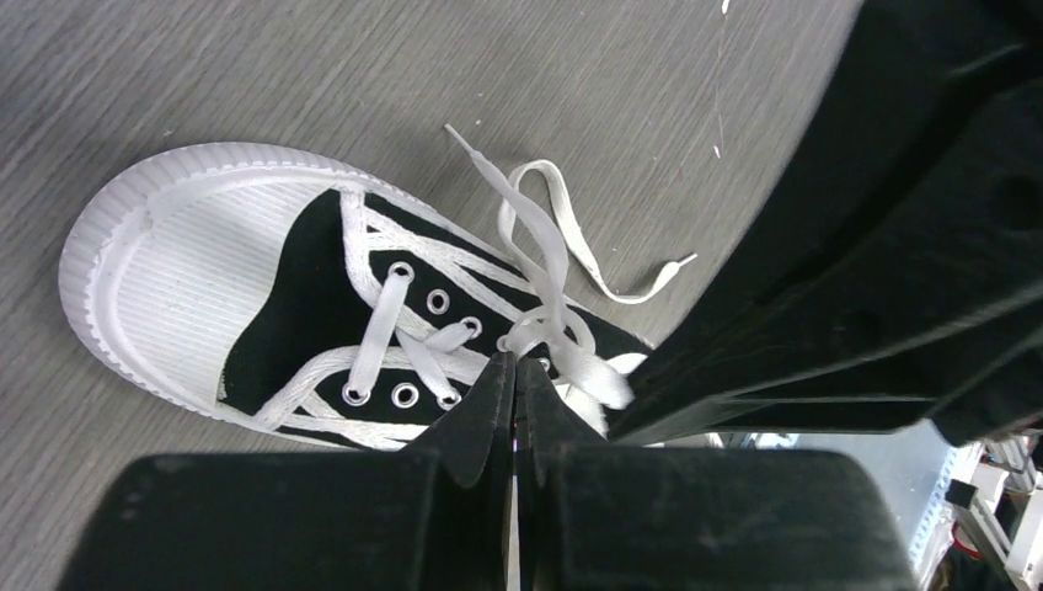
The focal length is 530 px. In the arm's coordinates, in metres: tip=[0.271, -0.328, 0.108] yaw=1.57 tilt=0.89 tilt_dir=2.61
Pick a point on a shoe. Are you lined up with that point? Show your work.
Shoe: pixel (281, 294)
Going straight down, the gripper lands at: (453, 338)
Gap right in the picture ≈ -0.051 m
Gap up in the picture ≈ 0.017 m
Picture right, in the arm's axes = (cos(yaw), sin(yaw)) = (cos(1.57), sin(1.57)) = (0.001, 1.000)
Picture up, in the arm's axes = (-sin(yaw), cos(yaw)) = (-1.000, 0.001)
Move = gap right × picture right + gap up × picture up = -0.051 × (0.001, 1.000) + 0.017 × (-1.000, 0.001) = (-0.017, -0.051) m
New position = tip + move = (0.271, -0.328) + (-0.017, -0.051) = (0.254, -0.379) m
Length of the move = √((-0.017)² + (-0.051)²) = 0.054 m
Lined up (within 0.02 m)? 0.054 ≥ 0.02, so no
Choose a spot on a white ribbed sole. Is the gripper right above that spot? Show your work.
White ribbed sole: pixel (171, 249)
Going straight down, the gripper lands at: (453, 338)
Gap right in the picture ≈ -0.078 m
Gap up in the picture ≈ 0.031 m
Picture right, in the arm's axes = (cos(yaw), sin(yaw)) = (cos(1.57), sin(1.57)) = (0.001, 1.000)
Picture up, in the arm's axes = (-sin(yaw), cos(yaw)) = (-1.000, 0.001)
Move = gap right × picture right + gap up × picture up = -0.078 × (0.001, 1.000) + 0.031 × (-1.000, 0.001) = (-0.031, -0.078) m
New position = tip + move = (0.271, -0.328) + (-0.031, -0.078) = (0.240, -0.406) m
Length of the move = √((-0.031)² + (-0.078)²) = 0.084 m
Lined up (within 0.02 m)? 0.084 ≥ 0.02, so no
